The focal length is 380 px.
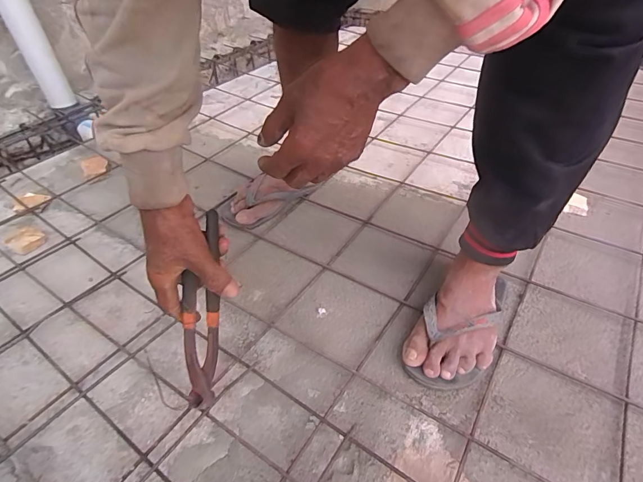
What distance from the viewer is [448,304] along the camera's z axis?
0.514 m

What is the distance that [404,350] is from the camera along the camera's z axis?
509 millimetres

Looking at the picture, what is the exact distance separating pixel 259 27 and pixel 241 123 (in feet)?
3.135

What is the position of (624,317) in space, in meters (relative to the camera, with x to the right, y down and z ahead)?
(0.457, 0.115, 0.567)

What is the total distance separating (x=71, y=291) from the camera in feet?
2.077

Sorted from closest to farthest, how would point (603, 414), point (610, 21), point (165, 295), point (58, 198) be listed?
point (610, 21) → point (165, 295) → point (603, 414) → point (58, 198)

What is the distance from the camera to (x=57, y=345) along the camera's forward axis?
0.556 meters

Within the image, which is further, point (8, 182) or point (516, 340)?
point (8, 182)

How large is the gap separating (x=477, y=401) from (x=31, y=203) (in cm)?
92.9

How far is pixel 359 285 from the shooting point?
2.089ft

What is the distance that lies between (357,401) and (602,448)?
28.1 cm

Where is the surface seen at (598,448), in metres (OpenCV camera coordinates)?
(0.317, 0.237, 0.431)

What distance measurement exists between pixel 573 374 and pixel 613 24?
0.418m

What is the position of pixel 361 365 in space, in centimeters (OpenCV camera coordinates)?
(5.5, 17.1, 51.4)

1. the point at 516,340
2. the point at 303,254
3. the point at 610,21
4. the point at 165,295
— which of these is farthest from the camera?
the point at 303,254

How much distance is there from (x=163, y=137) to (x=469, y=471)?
18.53 inches

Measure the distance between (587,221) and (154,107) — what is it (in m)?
0.777

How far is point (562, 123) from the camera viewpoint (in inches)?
14.63

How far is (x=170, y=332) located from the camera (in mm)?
563

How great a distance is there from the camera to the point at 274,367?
52.5 centimetres

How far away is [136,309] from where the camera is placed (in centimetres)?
60.5

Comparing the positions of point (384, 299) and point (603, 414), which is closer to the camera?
point (603, 414)

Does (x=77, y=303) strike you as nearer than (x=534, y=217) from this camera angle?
No
